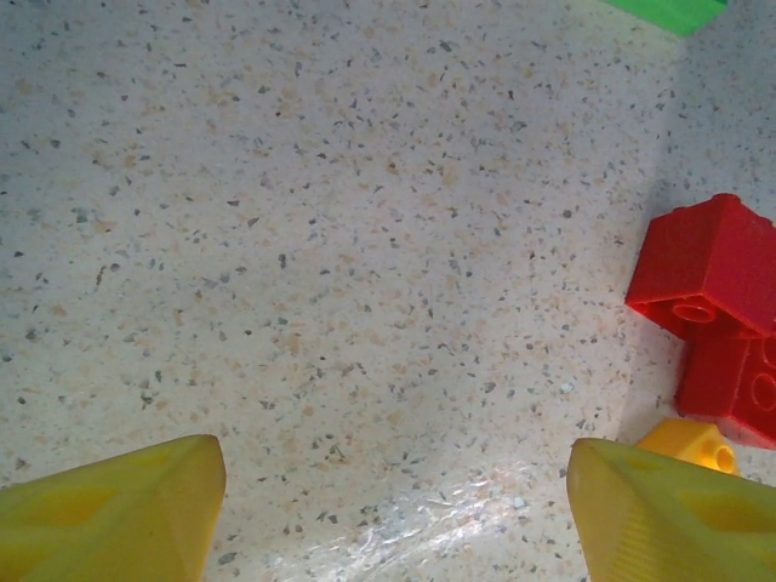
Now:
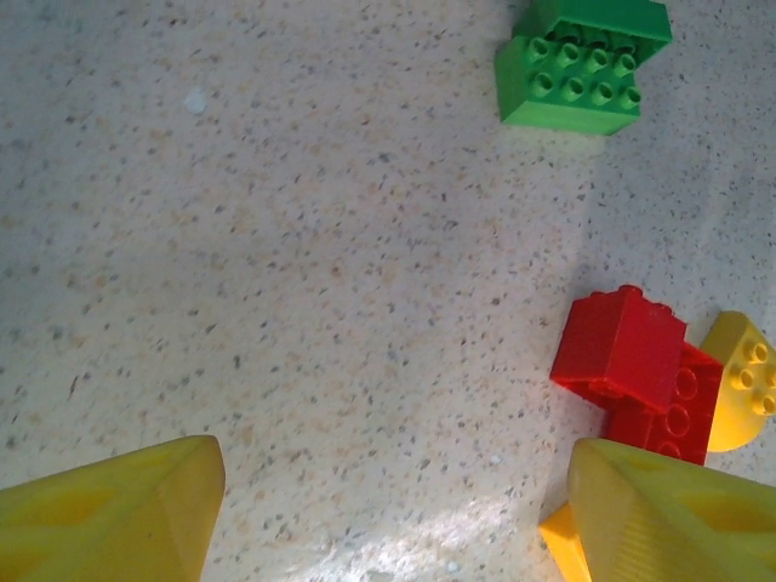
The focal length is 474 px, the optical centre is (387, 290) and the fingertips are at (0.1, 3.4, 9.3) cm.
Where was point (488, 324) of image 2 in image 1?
[558, 238]
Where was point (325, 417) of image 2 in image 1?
[380, 329]
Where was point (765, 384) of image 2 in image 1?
out of view
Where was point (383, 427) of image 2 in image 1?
[445, 344]
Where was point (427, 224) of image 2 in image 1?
[492, 124]
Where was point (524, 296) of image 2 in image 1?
[598, 210]
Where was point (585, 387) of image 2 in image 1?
[667, 311]
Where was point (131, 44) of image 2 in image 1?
out of view
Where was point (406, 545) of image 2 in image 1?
[469, 476]
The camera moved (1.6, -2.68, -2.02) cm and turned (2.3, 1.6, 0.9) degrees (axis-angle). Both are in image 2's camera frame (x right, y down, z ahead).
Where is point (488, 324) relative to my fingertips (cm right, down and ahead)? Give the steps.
In image 1: (558, 238)
Lens distortion: small
Corrected for the turn = (558, 238) rotated by (-2.3, -1.6, -0.9) degrees = (542, 255)
Disparity in y = 255 - 324 = -69 px
Pixels from centre = 255 - 290 = -35 px
Depth = (focal length * move down - pixels from centre * move ahead) / disparity = (474 * (-2.68) - (-35) * (-2.02)) / (-69) = (-1270.32 - 70.7) / (-69) = -1341.02 / (-69) = 19.4 cm
Right of the camera = (x - centre x) * depth / focal length = (488 - 387) * 19.4 / 474 = 4.1 cm
Down from the camera = (y - centre y) * depth / focal length = (324 - 290) * 19.4 / 474 = 1.4 cm
From the fingertips = (right, down, depth) - fingertips = (4.1, 1.4, 19.4) - (0.1, 3.4, 9.3) = (4.0, -2.0, 10.1) cm
Would the fingertips close on that exact spot? no
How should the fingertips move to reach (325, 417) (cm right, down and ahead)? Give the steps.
In image 1: (380, 329)
Lens distortion: small
Corrected for the turn = (380, 329) rotated by (-2.3, -1.6, -0.9) degrees = (367, 348)
Disparity in y = 348 - 417 = -69 px
Pixels from centre = 348 - 290 = 58 px
Depth = (focal length * move down - pixels from centre * move ahead) / disparity = (474 * (-2.68) - 58 * (-2.02)) / (-69) = (-1270.32 - (-117.16)) / (-69) = -1153.16 / (-69) = 16.7 cm
Right of the camera = (x - centre x) * depth / focal length = (325 - 387) * 16.7 / 474 = -2.2 cm
Down from the camera = (y - centre y) * depth / focal length = (417 - 290) * 16.7 / 474 = 4.5 cm
From the fingertips = (right, down, depth) - fingertips = (-2.2, 4.5, 16.7) - (0.1, 3.4, 9.3) = (-2.3, 1.1, 7.4) cm
Would the fingertips close on that exact spot? no
